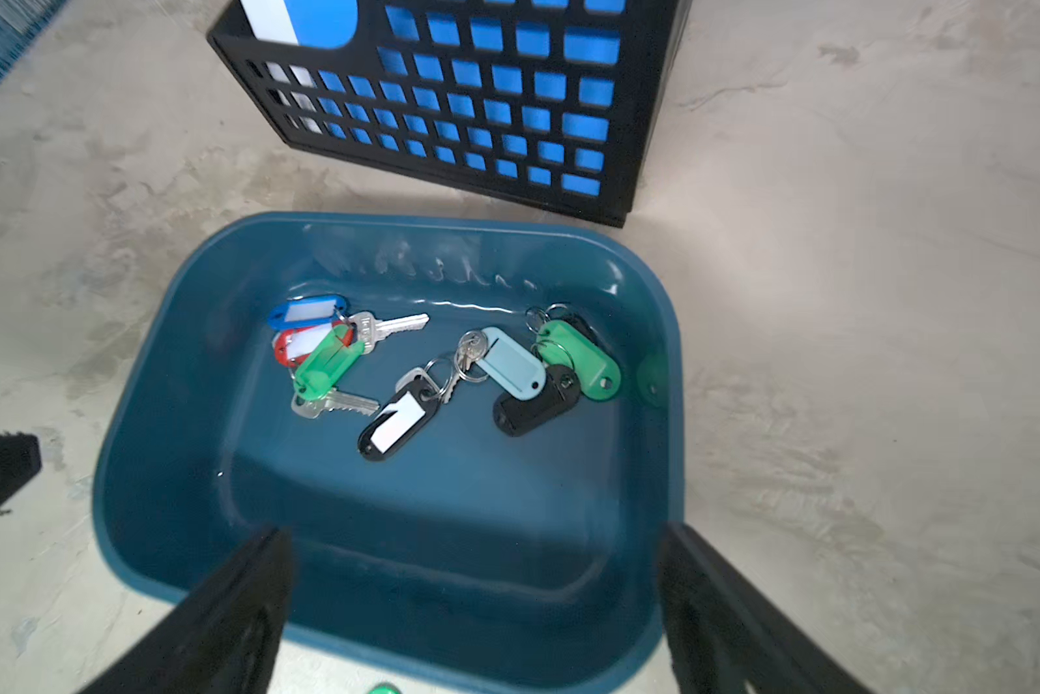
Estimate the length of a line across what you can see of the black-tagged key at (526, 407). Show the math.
Physical size ≈ 4.9 cm
Edges: (497, 426), (576, 377)
Apparent size = sqrt((576 - 497)^2 + (426 - 377)^2) = 93 px
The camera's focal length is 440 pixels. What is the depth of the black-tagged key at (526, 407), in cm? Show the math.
Distance = focal length * physical size / apparent size = 440 * 4.9 / 93 = 23.2 cm
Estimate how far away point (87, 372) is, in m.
0.301
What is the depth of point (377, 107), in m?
0.263
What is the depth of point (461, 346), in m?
0.255
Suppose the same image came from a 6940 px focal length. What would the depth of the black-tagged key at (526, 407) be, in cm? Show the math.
Distance = focal length * physical size / apparent size = 6940 * 4.9 / 93 = 365.7 cm
